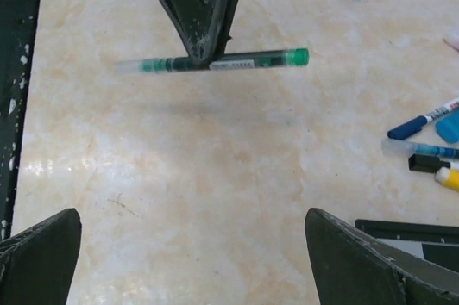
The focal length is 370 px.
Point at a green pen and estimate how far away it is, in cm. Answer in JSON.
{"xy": [273, 58], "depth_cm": 20.2}
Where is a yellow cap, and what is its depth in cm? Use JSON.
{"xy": [449, 177], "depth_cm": 33.3}
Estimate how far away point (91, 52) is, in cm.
40.6
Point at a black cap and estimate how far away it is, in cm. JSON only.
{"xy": [426, 164], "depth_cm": 33.9}
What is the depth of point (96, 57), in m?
0.403
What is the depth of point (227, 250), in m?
0.312
